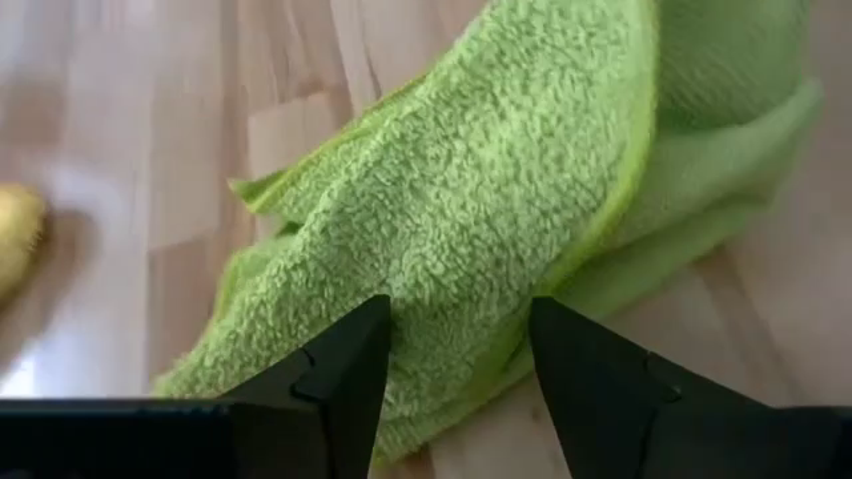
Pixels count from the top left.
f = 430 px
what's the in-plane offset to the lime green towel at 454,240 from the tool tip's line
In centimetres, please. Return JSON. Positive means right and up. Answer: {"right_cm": -0.4, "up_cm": 2.2}
